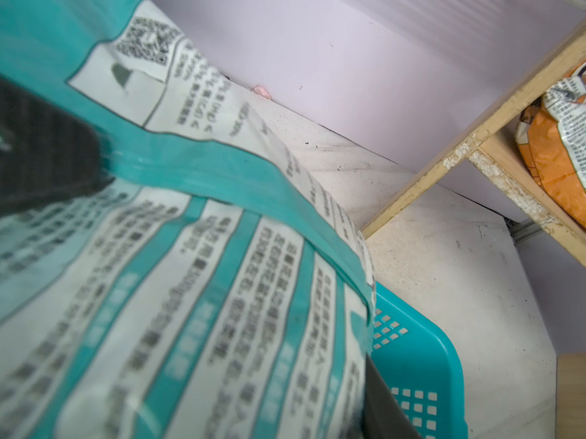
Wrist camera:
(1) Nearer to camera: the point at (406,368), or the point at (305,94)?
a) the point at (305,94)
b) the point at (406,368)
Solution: b
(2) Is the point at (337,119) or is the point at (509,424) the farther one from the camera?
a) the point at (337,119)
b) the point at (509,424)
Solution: a
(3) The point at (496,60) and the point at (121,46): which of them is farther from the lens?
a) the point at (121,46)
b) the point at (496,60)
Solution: b
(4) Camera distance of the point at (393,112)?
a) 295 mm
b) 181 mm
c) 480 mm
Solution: c
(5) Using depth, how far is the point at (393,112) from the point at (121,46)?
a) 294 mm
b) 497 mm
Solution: b
